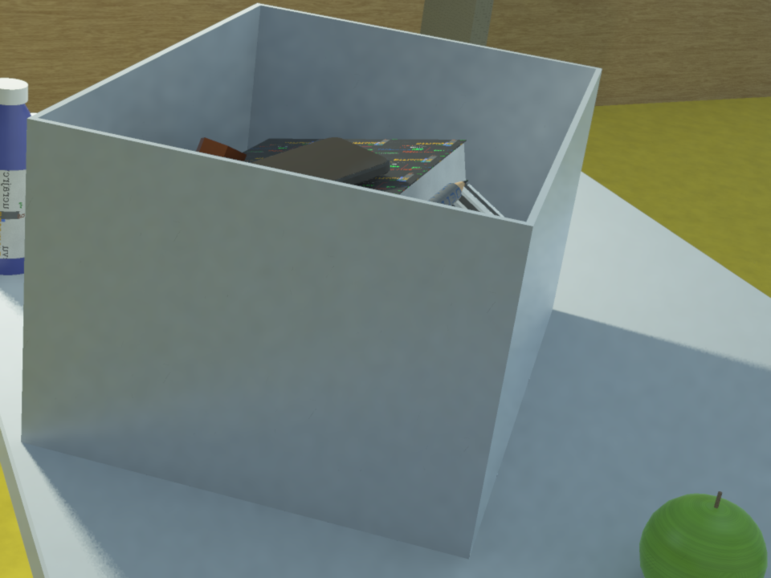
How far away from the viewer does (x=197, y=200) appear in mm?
736

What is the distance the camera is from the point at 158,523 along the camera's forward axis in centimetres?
77.2

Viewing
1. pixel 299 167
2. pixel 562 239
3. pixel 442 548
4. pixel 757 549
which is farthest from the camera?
pixel 562 239

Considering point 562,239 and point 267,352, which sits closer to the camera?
point 267,352

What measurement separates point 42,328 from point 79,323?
2.6cm

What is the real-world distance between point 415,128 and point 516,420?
29.2 cm

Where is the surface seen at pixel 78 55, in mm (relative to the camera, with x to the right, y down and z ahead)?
(-904, -687, 3766)

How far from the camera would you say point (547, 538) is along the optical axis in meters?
0.812

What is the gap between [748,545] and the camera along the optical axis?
72.9 cm

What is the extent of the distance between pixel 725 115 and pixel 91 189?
4666mm

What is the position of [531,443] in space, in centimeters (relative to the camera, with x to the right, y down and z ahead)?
(10.5, 11.1, 91.8)

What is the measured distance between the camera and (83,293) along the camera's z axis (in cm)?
77.8

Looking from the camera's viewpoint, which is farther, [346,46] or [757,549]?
[346,46]

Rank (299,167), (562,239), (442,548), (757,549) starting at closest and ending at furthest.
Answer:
(757,549)
(442,548)
(299,167)
(562,239)

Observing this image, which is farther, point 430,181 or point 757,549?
point 430,181

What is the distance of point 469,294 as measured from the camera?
0.715 m

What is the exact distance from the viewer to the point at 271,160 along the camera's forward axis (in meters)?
0.887

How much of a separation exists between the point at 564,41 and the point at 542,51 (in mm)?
106

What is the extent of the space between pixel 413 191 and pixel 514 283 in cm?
19.0

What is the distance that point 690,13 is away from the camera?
5036 millimetres

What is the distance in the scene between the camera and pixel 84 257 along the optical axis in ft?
2.521

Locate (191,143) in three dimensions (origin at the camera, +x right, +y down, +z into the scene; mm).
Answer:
(-153, -115, 1007)

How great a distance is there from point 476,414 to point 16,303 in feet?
1.447
